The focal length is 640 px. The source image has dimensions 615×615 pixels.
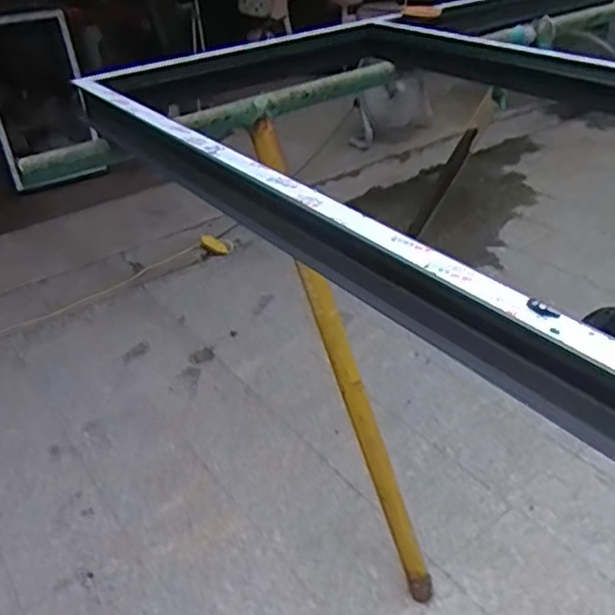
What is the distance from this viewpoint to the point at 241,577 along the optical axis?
1672mm

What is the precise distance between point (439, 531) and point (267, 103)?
1.208m

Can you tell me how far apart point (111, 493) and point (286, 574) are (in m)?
0.584

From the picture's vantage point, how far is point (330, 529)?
5.716ft

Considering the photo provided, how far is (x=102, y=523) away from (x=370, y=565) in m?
0.764

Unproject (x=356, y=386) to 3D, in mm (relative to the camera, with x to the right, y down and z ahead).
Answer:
(113, 182, 1469)

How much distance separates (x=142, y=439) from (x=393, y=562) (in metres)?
0.878

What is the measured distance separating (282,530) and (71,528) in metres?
0.602

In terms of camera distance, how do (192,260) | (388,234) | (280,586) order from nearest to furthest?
1. (388,234)
2. (280,586)
3. (192,260)

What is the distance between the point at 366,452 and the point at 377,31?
1065 millimetres

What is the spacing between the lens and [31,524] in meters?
1.806

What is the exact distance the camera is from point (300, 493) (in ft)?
6.042

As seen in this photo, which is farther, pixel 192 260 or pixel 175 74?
pixel 192 260

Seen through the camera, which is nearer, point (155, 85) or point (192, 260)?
point (155, 85)

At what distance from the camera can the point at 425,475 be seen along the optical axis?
1.901 meters

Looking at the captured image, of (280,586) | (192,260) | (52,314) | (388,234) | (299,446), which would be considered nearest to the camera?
(388,234)

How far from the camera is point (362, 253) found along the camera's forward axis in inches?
28.24

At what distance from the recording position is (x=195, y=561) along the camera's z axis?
172.6 cm

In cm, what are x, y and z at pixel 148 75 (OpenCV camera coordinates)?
(-32.8, -48.0, 130.0)

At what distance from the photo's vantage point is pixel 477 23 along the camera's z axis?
179.0 cm

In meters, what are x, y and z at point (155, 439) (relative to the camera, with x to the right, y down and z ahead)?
(-0.491, 0.424, 2.046)

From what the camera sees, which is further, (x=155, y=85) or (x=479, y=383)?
(x=479, y=383)

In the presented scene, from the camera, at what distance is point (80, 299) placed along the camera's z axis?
270.3 cm
